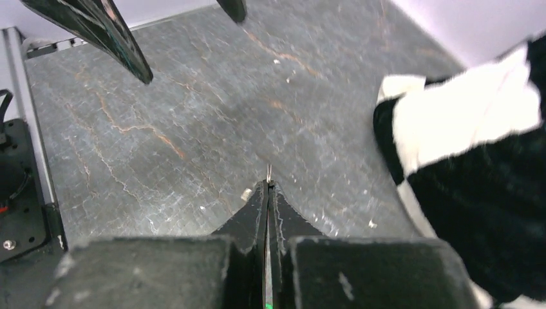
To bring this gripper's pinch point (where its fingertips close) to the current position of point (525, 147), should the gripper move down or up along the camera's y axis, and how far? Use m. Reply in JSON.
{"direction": "up", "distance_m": 0.024}

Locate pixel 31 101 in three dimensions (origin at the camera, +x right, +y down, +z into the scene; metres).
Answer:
(-0.366, -0.083, 0.422)

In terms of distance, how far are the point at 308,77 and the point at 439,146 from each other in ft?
0.818

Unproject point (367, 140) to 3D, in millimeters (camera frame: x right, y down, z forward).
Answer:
(149, -24, 433)

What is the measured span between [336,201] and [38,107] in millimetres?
464

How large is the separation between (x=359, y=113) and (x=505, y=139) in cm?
21.5

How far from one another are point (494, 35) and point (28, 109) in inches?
30.52

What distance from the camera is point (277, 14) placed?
0.556 metres

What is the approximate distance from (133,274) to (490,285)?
1.202 ft

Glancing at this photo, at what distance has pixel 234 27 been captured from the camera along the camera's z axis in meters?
0.530

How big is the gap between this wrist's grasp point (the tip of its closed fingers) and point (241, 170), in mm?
248

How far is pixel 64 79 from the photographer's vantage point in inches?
17.54

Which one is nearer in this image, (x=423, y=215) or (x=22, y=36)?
(x=423, y=215)

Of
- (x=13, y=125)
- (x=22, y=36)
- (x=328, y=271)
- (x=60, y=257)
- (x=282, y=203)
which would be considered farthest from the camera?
(x=22, y=36)

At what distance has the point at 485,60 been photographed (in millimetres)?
517

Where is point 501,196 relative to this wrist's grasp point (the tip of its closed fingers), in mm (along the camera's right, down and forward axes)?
(216, 22, 107)

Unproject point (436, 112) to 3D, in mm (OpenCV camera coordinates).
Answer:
(197, -52, 331)

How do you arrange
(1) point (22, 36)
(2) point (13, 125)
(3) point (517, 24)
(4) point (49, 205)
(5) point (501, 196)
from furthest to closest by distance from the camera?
(1) point (22, 36), (3) point (517, 24), (2) point (13, 125), (4) point (49, 205), (5) point (501, 196)

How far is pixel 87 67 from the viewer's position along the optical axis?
461 mm

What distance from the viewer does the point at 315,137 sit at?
16.88 inches

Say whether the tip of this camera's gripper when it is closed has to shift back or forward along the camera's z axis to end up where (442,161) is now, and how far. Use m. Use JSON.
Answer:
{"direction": "forward", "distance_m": 0.150}

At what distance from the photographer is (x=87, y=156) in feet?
1.273

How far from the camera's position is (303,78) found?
48.3 centimetres

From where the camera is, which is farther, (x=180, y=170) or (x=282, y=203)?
(x=180, y=170)

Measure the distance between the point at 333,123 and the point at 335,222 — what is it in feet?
0.521

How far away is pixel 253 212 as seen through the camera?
3.89 inches

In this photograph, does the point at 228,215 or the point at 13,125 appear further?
the point at 13,125
